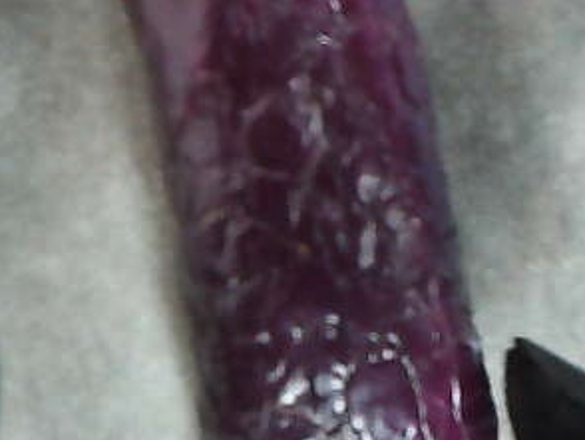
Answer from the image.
Operator: Is the spot at (x=289, y=285) nearer to the point the photo was taken from than the spot at (x=164, y=261)? Write 1 for yes and 0 for no.
Robot: 1
Operator: quick check: the spot at (x=315, y=94) or the spot at (x=162, y=403) closer to cam? Answer in a sentence.
Robot: The spot at (x=315, y=94) is in front.
Operator: How much distance separates the camera from the eggplant at (x=307, y=251)? Tell me briefly.
Robot: 0.107m, roughly.
Operator: Distance from the eggplant at (x=307, y=251) to the spot at (x=162, y=403)? Tell me briefly.
Robot: Around 0.056m.
Operator: Tell me the distance from the viewpoint to the spot at (x=66, y=18). Tell me briefly.
Robot: 0.136m or so.
